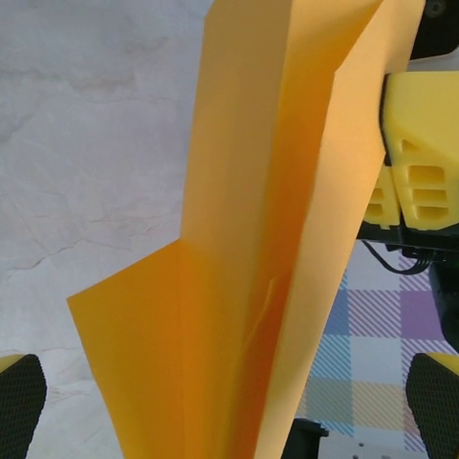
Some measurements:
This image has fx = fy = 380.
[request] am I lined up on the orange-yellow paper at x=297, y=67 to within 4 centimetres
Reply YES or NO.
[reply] NO
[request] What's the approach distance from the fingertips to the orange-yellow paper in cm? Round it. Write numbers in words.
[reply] Two centimetres
